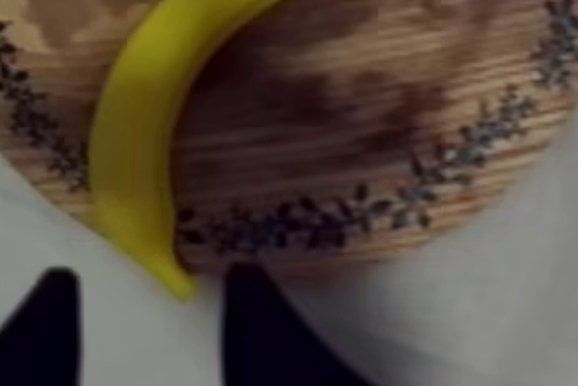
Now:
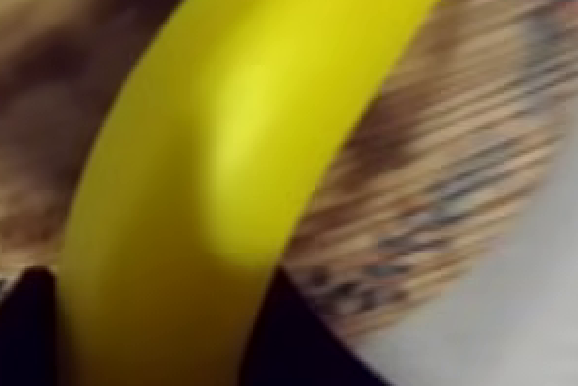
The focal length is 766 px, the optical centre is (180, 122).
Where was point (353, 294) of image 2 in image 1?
[386, 213]
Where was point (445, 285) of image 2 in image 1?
[465, 217]
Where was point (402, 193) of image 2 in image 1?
[436, 130]
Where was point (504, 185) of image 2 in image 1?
[521, 138]
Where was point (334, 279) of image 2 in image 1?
[371, 196]
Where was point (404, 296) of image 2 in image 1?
[429, 222]
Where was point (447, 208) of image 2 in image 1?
[470, 150]
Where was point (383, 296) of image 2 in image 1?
[410, 219]
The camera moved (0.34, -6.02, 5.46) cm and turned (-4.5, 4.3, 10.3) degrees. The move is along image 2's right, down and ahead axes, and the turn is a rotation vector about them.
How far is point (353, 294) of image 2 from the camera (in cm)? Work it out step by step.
In image 1: (386, 213)
Lens distortion: too large to triangulate
Estimated depth ≈ 25.7 cm
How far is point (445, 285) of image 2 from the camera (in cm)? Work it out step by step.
In image 1: (465, 217)
Lens distortion: too large to triangulate
Estimated depth ≈ 25.1 cm
